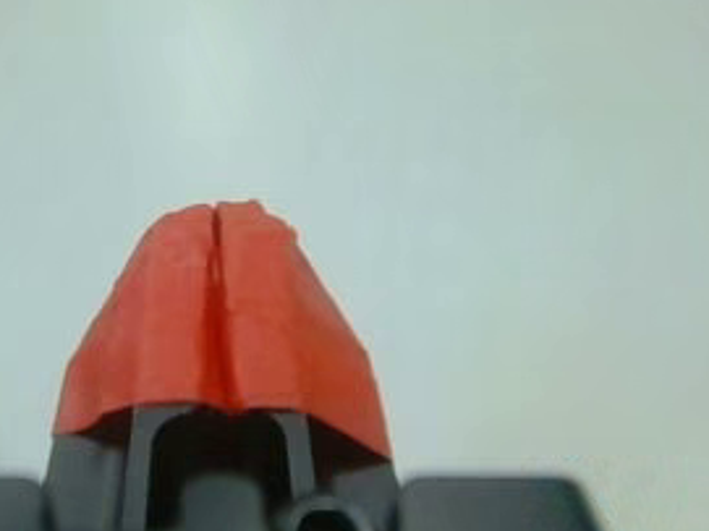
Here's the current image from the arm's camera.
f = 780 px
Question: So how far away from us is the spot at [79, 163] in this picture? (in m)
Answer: I'd say 0.306 m.

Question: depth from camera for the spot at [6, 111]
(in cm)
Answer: Depth: 36.9 cm.

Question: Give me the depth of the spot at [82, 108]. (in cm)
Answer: Roughly 35.0 cm from the viewpoint.

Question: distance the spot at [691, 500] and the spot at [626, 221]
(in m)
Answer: The distance is about 0.085 m.

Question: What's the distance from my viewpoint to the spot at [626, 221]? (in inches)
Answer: The camera is 8.2 in from the spot at [626, 221].

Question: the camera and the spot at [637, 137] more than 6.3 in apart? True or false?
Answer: true

